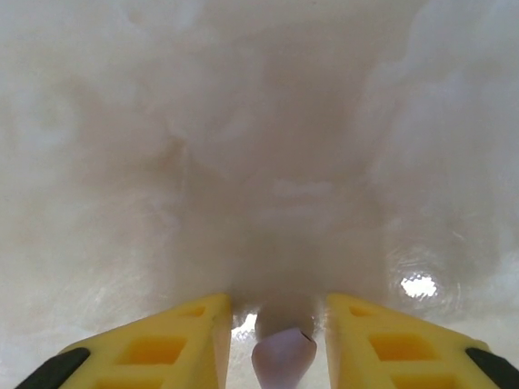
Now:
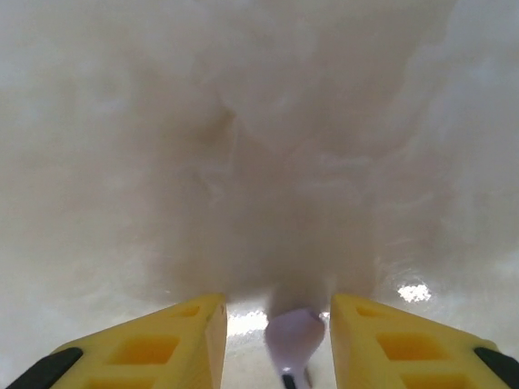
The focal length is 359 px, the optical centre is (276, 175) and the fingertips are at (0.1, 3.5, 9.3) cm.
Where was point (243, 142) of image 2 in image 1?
[194, 171]
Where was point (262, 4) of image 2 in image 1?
[205, 25]
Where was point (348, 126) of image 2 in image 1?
[305, 151]
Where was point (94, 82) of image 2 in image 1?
[35, 113]
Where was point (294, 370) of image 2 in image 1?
out of view
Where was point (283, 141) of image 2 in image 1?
[236, 168]
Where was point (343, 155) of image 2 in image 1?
[301, 181]
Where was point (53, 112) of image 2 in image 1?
out of view
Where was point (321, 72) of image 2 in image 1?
[271, 95]
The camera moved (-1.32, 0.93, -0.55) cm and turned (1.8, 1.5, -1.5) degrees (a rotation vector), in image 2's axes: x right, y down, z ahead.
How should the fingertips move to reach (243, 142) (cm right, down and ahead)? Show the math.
Same point in image 1: (194, 171)
Lens distortion: small
Without the rotation = (194, 171) rotated by (-1.8, -1.5, 1.5) degrees = (184, 180)
Disparity in x = 184 − 243 = -59 px
Pixels from centre = 184 − 276 = -92 px
Depth = (focal length × move right − pixels from centre × move ahead) ÷ disparity = (359 × (-1.32) − (-92) × (-0.55)) ÷ (-59) = (-473.88 − 50.6) ÷ (-59) = -524.48 ÷ (-59) = 8.9 cm
Right of the camera = (x − centre x) × depth ÷ focal length = (243 − 276) × 8.9 ÷ 359 = -0.8 cm
Down from the camera = (y − centre y) × depth ÷ focal length = (142 − 175) × 8.9 ÷ 359 = -0.8 cm
Offset = (right, down, depth) − fingertips = (-0.8, -0.8, 8.9) − (0.1, 3.5, 9.3) = (-0.9, -4.3, -0.4) cm
Between the fingers? no
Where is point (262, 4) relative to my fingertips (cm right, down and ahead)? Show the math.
Same point in image 1: (205, 25)
Lens distortion: small
Without the rotation = (205, 25) rotated by (-1.8, -1.5, 1.5) degrees = (200, 35)
Disparity in x = 200 − 262 = -62 px
Pixels from centre = 200 − 276 = -76 px
Depth = (focal length × move right − pixels from centre × move ahead) ÷ disparity = (359 × (-1.32) − (-76) × (-0.55)) ÷ (-62) = (-473.88 − 41.8) ÷ (-62) = -515.68 ÷ (-62) = 8.3 cm
Right of the camera = (x − centre x) × depth ÷ focal length = (262 − 276) × 8.3 ÷ 359 = -0.3 cm
Down from the camera = (y − centre y) × depth ÷ focal length = (4 − 175) × 8.3 ÷ 359 = -4.0 cm
Offset = (right, down, depth) − fingertips = (-0.3, -4.0, 8.3) − (0.1, 3.5, 9.3) = (-0.4, -7.5, -1.0) cm
Between the fingers? no
